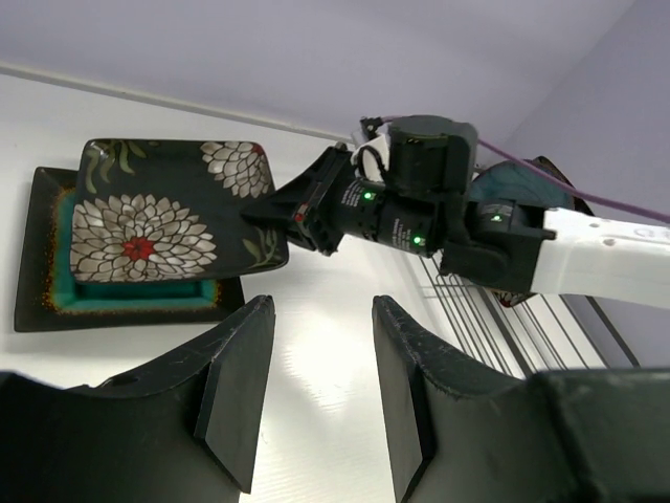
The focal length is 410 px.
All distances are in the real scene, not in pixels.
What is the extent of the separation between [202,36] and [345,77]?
0.805ft

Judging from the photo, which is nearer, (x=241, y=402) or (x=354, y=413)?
(x=241, y=402)

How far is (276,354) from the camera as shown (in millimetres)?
454

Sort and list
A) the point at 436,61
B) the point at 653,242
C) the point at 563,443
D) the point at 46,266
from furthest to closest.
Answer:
the point at 436,61, the point at 46,266, the point at 653,242, the point at 563,443

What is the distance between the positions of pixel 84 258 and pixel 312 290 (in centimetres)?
26.1

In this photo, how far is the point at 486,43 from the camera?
74.2cm

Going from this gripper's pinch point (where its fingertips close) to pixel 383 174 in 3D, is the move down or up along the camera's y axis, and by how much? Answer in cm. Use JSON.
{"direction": "up", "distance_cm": 8.9}

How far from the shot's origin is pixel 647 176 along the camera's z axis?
0.739 metres

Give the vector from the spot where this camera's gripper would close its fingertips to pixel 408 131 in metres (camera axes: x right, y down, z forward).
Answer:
(0.062, -0.115, 0.172)

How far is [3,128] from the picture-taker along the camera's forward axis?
47.0 centimetres

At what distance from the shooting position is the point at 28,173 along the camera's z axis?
44.9 cm

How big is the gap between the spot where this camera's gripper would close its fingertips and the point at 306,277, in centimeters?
39.6

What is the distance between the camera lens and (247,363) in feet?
0.347

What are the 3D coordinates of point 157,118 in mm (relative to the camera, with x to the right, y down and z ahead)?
(-265, -203, 598)

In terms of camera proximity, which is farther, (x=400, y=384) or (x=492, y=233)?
(x=492, y=233)

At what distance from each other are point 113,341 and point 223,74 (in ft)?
1.486

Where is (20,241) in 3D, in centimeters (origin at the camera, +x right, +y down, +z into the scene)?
(-31.4, -1.6, 40.1)

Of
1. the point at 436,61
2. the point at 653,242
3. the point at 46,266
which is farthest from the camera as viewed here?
the point at 436,61

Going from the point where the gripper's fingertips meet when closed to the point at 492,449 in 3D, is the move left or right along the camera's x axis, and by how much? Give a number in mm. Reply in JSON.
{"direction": "right", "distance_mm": 23}

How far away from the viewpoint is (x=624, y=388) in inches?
1.30

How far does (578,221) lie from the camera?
0.332 meters

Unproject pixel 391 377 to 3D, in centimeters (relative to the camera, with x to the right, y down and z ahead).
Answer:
(1.3, 3.0, 10.1)

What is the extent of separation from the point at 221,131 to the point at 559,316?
0.693 metres

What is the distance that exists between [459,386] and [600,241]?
12.06 inches

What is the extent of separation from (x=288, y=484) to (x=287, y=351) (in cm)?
13.5

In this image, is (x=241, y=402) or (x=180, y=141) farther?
(x=180, y=141)

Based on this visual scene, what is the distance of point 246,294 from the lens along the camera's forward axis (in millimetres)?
483
